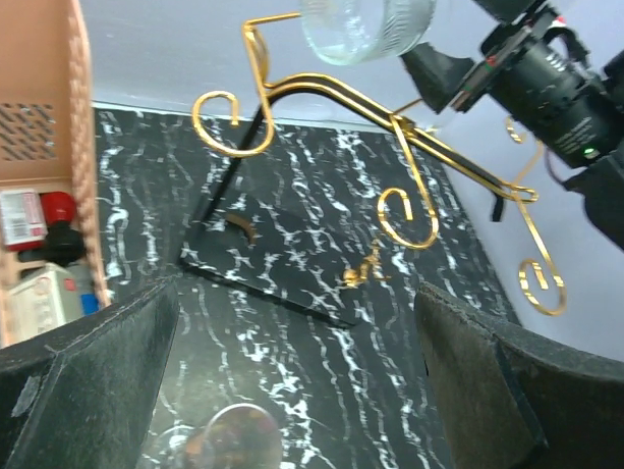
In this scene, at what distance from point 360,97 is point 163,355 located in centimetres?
28.5

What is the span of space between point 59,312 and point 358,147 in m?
0.585

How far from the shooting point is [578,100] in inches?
12.82

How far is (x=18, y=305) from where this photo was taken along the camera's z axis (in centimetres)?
35.9

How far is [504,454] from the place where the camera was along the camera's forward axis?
0.273ft

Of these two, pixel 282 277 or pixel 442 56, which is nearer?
pixel 442 56

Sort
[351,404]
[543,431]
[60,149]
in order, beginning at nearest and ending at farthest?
[543,431] → [60,149] → [351,404]

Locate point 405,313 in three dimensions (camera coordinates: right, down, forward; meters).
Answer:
(0.147, 0.124, 0.632)

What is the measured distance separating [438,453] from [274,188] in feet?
1.463

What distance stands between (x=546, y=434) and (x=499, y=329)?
29mm

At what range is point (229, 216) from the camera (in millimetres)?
546

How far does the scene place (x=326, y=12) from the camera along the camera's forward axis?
0.874 feet

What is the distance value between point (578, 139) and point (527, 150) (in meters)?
0.496

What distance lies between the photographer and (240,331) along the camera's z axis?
1.622 feet

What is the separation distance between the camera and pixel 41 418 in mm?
69

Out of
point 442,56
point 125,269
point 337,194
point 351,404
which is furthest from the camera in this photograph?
point 337,194

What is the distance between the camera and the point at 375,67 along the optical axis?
726 millimetres

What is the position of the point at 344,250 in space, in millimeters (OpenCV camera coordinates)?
(49, 24, 611)

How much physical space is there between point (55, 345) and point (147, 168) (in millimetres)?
507

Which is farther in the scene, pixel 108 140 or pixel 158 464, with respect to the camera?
pixel 108 140

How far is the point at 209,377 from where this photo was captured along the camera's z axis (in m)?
0.451

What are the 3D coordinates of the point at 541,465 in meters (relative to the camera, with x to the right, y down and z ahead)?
(0.042, 0.042, 0.073)

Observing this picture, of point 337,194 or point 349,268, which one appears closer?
point 349,268
